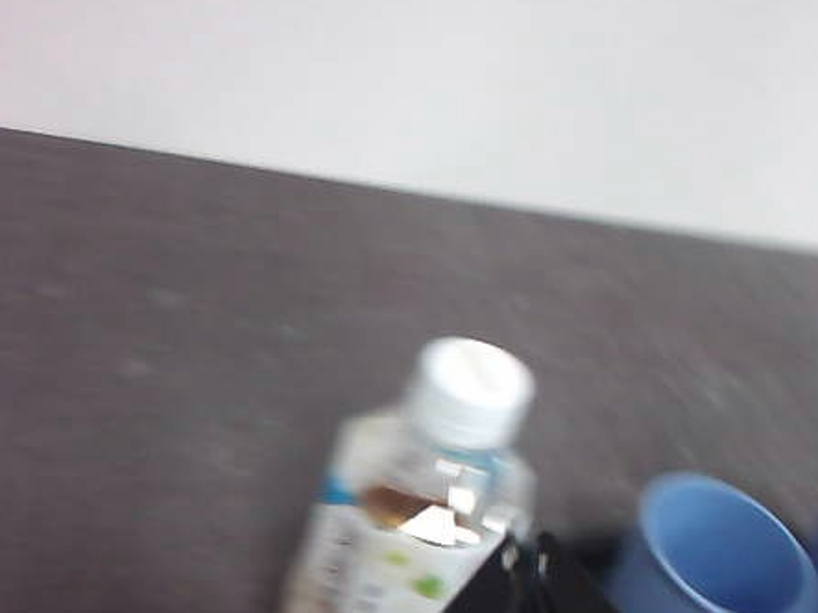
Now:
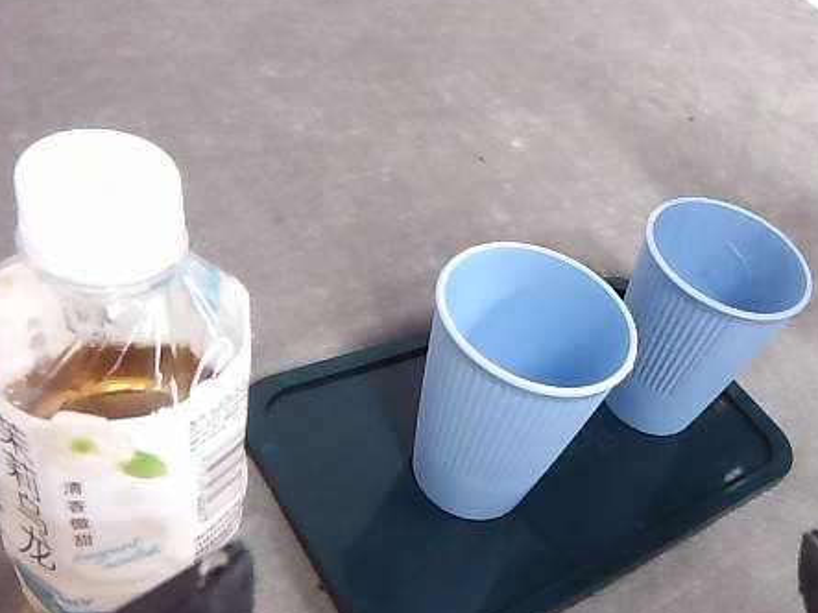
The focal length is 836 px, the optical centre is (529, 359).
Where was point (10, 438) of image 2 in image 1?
[345, 541]
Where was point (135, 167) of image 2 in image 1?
[492, 374]
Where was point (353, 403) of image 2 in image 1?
hidden
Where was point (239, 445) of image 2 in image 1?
hidden
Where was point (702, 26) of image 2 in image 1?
out of view
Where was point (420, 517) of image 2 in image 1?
out of view
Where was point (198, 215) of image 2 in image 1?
hidden
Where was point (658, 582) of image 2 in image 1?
out of view
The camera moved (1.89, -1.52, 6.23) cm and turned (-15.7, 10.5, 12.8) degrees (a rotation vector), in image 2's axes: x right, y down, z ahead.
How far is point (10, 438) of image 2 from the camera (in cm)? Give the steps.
Match in image 1: (345, 541)
Lens distortion: small
Without the rotation = (345, 541) rotated by (15.7, -10.5, -12.8) degrees = (206, 368)
Disparity in x = 206 - 10 = 196 px
Pixels from centre = 206 - 529 = -323 px
Depth = (focal length × move right - pixels from centre × move ahead) / disparity = (836 × 1.89 - (-323) × 6.23) / 196 = (1580.04 - (-2012.29)) / 196 = 3592.33 / 196 = 18.3 cm
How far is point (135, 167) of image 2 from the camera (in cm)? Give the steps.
Match in image 1: (492, 374)
Lens distortion: small
Without the rotation = (492, 374) rotated by (15.7, -10.5, -12.8) degrees = (310, 165)
Disparity in x = 310 - 135 = 175 px
Pixels from centre = 310 - 529 = -219 px
Depth = (focal length × move right - pixels from centre × move ahead) / disparity = (836 × 1.89 - (-219) × 6.23) / 175 = (1580.04 - (-1364.37)) / 175 = 2944.41 / 175 = 16.8 cm
